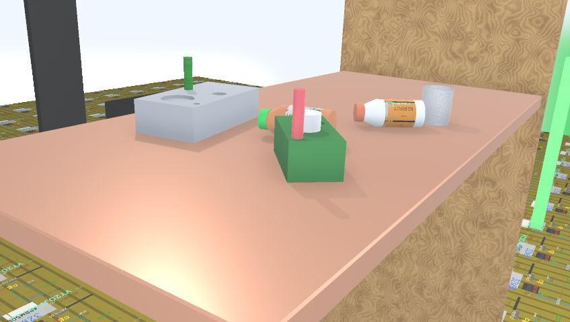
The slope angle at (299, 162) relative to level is 90 degrees.
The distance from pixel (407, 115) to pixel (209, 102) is 31.9 cm.
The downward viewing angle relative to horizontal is 18 degrees.
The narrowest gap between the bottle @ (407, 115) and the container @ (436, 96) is 1.6 cm.
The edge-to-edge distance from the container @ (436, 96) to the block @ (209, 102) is 28.2 cm.
